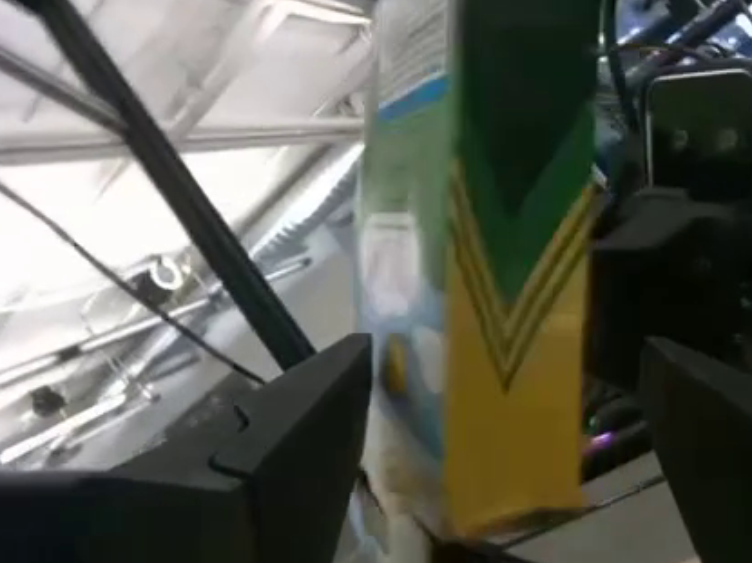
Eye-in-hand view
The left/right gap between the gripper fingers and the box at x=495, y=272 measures 0.2 inches to the left.
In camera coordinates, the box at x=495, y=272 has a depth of 3.7 inches.
